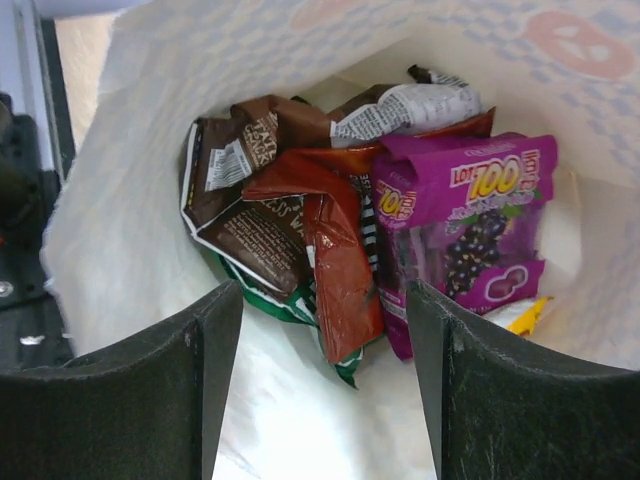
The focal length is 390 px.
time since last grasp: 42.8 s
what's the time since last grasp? 42.8 s
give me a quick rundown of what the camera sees The camera is looking down into a white bag or liner holding a pile of crinkled packets, mostly brown, dark red and purple. A bit of yellow packaging pokes out on the right. Dark gripper fingers reach in from the bottom edge.
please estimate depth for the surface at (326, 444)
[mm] Roughly 259 mm
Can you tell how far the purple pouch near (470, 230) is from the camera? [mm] Roughly 299 mm
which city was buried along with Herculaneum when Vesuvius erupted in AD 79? Pompeii was buried in that eruption.
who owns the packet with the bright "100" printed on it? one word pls Unknown
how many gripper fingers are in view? Two
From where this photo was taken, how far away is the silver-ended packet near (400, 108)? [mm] Roughly 277 mm
